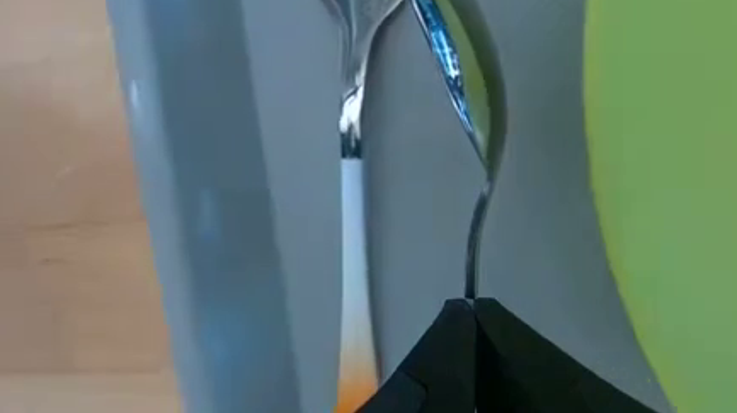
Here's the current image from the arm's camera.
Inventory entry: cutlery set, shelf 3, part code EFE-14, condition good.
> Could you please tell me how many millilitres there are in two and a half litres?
There are 2,500 millilitres in two and a half litres.
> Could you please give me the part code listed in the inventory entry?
EFE-14
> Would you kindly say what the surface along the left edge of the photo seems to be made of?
It seems to be made of light-coloured wood.
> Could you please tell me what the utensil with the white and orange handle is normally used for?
It is normally used for eating food.
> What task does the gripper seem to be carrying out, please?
It seems to be picking up or placing a spoon in a grey container.
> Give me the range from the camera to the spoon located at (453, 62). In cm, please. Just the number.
12.1
